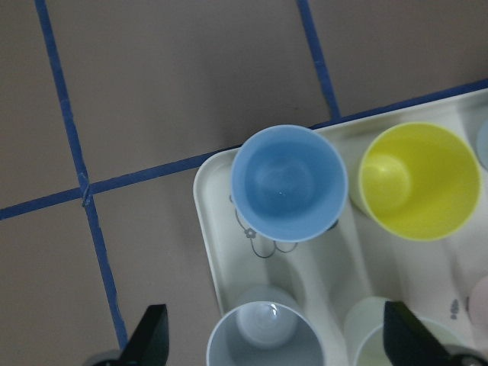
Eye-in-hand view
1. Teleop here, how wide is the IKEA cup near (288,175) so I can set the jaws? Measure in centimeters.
Somewhere near 7.3 cm.
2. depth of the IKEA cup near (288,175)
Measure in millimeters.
Somewhere near 298 mm.
